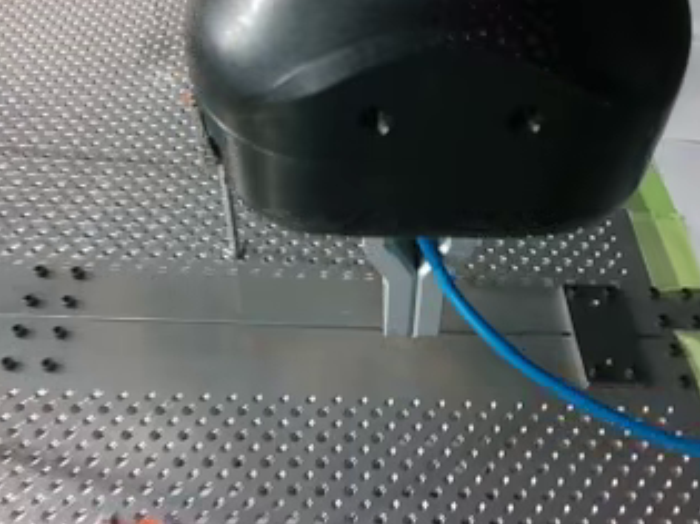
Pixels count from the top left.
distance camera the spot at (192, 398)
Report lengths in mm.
508 millimeters

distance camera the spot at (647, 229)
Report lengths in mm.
650 millimeters

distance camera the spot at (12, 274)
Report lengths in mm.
573 millimeters

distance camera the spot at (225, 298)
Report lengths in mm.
570 millimeters

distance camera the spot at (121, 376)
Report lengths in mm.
517 millimeters

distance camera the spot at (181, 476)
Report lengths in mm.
469 millimeters

